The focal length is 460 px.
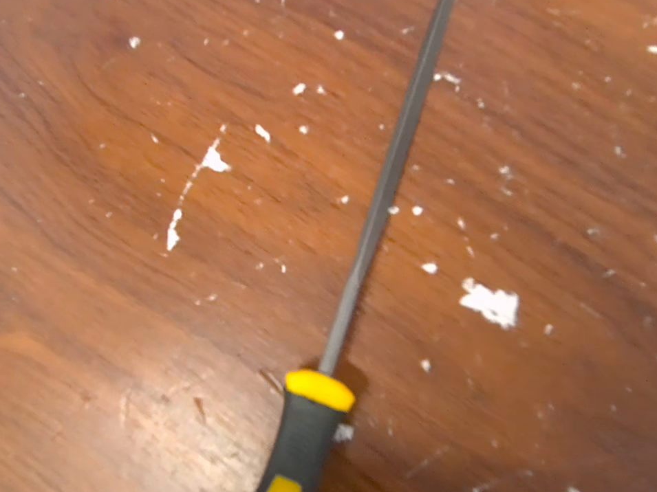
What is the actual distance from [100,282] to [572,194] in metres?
0.131

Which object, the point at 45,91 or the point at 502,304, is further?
the point at 45,91

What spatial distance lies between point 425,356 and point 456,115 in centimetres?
6.3

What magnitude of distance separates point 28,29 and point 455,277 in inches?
6.02

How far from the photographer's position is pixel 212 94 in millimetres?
140

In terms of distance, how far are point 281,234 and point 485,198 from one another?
5.6 cm

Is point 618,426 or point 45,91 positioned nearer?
point 618,426

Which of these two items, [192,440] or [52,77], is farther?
[52,77]

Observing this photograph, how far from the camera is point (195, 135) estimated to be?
0.452 ft

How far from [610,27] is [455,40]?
41 mm

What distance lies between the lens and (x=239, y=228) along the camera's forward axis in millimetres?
131

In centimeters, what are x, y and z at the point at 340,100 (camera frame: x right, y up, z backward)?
(0.3, 3.9, -13.7)

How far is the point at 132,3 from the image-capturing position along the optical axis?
149 mm

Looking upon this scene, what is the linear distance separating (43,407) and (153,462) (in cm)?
3.6

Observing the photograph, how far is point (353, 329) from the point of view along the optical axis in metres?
0.123

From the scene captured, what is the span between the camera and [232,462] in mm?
117

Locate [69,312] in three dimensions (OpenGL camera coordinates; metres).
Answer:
(-0.075, -0.018, -0.129)

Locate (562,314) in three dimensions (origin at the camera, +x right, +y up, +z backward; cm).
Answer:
(5.9, -1.7, -12.0)

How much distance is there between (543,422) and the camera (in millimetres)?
115

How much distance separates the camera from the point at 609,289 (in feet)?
0.397

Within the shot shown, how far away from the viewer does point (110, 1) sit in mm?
150
